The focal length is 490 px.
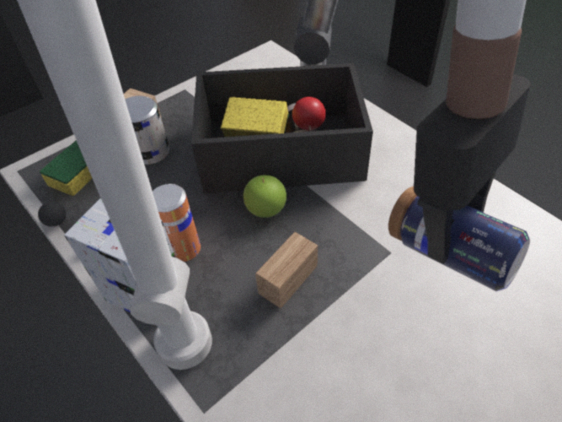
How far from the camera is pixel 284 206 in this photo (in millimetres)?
865

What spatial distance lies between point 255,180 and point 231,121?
12.8 cm

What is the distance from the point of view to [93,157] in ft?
1.296

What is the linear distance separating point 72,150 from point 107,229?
360 mm

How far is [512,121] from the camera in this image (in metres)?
0.387

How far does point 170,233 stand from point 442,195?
0.462 metres

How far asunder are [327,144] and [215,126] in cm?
29.0

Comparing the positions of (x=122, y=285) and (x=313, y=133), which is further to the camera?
(x=313, y=133)

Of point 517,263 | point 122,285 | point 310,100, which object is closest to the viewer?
point 517,263

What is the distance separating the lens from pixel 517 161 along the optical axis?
6.907ft

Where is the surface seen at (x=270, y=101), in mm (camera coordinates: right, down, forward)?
(-19, -196, 878)

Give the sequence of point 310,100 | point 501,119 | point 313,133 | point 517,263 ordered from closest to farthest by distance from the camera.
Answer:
point 501,119
point 517,263
point 313,133
point 310,100

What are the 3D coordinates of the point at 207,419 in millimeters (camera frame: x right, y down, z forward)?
(-94, 269, 639)

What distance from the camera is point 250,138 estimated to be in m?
0.803

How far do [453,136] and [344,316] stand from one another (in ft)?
1.398

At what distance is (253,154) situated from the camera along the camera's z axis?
0.827 meters

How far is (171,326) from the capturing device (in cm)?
61.5

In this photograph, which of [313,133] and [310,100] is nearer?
[313,133]

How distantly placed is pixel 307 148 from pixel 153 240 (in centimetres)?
39.8

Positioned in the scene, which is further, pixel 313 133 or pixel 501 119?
pixel 313 133

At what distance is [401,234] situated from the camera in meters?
0.494

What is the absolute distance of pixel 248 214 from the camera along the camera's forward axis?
33.70 inches

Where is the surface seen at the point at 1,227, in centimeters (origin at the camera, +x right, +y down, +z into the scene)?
(-109.5, 6.5, 199.5)
